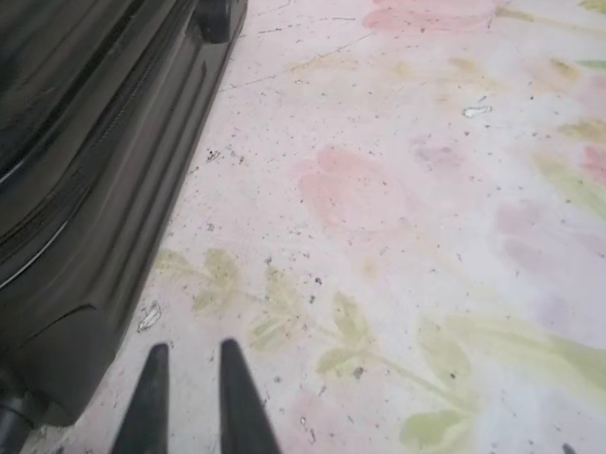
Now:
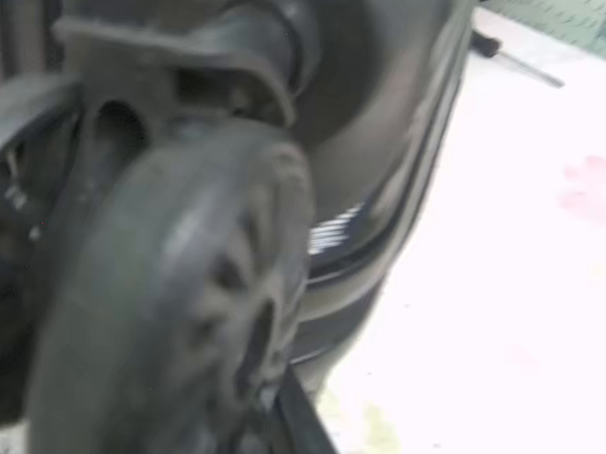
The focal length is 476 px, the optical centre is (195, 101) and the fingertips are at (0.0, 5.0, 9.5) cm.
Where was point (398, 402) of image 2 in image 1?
[236, 240]
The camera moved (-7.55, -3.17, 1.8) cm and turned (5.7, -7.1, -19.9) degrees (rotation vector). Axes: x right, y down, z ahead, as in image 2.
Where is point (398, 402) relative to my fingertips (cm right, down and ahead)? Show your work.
Match in image 1: (236, 240)
Lens distortion: small
Without the rotation = (236, 240) rotated by (-5.7, 7.1, 19.9) degrees = (237, 311)
Shift in x = 237 − 398 = -161 px
Pixels from centre = 237 − 195 = 42 px
Depth = (focal length × move right − pixels from centre × move ahead) ÷ shift = (476 × (-7.55) − 42 × 1.8) ÷ (-161) = (-3593.8 − 75.6) ÷ (-161) = -3669.4 ÷ (-161) = 22.8 cm
Right of the camera ≈ 9.7 cm
Down from the camera ≈ 13.6 cm
Offset = (right, down, depth) − fingertips = (9.7, 13.6, 22.8) − (0.0, 5.0, 9.5) = (9.7, 8.6, 13.3) cm
Is that point where the fingertips would close? no
